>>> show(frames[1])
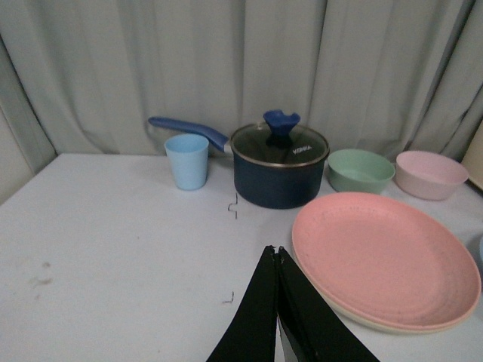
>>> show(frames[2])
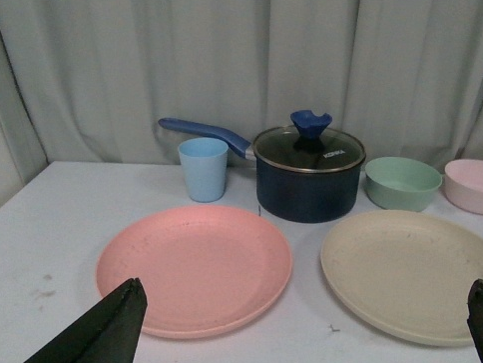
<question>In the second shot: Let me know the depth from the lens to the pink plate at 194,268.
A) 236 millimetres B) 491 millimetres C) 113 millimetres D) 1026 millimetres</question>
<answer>B</answer>
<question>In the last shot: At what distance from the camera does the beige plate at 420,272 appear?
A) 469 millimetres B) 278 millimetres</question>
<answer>A</answer>
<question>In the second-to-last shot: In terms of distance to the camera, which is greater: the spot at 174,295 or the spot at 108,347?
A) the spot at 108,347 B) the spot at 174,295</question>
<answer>B</answer>
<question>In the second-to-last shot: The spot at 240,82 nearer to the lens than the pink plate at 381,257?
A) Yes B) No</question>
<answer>B</answer>
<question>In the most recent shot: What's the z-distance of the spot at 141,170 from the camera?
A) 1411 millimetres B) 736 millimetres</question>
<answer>B</answer>
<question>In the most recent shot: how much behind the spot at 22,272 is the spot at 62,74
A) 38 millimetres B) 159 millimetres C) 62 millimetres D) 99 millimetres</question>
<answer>B</answer>
